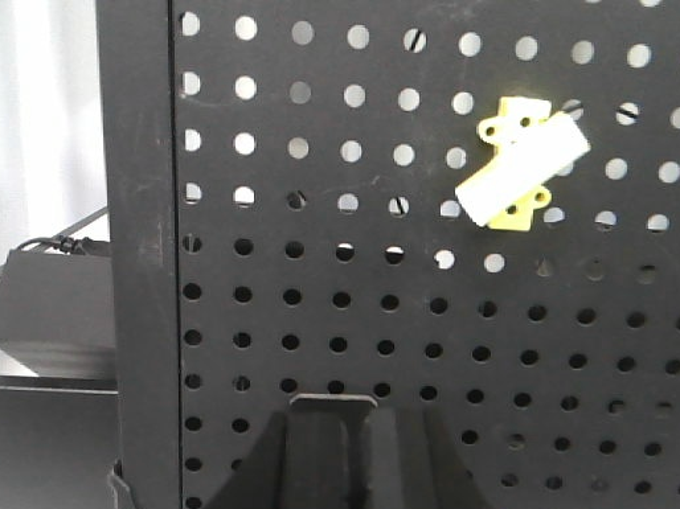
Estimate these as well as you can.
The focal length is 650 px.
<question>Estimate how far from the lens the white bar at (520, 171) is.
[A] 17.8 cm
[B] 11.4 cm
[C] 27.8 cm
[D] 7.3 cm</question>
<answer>A</answer>
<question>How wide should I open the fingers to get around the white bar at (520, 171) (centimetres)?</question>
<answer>1.4 cm</answer>
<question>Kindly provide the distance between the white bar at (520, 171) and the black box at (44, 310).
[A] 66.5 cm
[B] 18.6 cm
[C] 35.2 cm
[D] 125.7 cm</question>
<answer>B</answer>
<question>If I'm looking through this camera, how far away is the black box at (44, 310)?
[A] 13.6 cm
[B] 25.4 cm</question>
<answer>B</answer>
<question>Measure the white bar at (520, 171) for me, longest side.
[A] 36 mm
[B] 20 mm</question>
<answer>A</answer>
